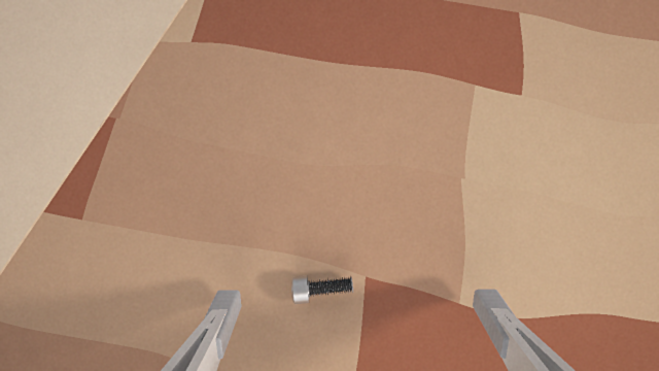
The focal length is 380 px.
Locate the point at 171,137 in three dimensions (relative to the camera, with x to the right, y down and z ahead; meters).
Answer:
(-0.083, -0.025, 0.200)

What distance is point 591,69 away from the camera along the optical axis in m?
0.212

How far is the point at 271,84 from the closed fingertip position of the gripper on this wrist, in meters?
0.120

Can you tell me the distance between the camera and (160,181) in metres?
0.193

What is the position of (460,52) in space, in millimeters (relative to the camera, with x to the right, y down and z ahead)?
(74, -75, 214)

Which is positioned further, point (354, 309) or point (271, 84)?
point (271, 84)

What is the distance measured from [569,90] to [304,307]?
0.599 feet

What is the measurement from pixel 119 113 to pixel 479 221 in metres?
0.196

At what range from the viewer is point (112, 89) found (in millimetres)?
206

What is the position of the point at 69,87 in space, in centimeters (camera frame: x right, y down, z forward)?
(-14.1, -5.3, 20.6)

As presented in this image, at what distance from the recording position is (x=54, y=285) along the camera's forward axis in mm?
180

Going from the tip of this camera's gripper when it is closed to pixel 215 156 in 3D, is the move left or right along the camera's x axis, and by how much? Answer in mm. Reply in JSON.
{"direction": "left", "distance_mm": 71}

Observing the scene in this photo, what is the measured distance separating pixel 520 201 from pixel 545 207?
0.012 meters

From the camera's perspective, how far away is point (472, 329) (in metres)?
0.175

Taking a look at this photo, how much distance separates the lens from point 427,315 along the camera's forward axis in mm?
177

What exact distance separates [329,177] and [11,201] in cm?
15.8

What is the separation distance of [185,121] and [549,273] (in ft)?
0.649

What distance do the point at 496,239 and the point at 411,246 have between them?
1.64 inches

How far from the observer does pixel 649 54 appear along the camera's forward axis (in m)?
0.214

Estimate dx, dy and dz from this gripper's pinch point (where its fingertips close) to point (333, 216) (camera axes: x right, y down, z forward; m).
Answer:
(-0.010, -0.034, 0.021)

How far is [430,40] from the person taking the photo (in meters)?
0.216

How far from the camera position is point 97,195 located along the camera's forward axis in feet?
0.628
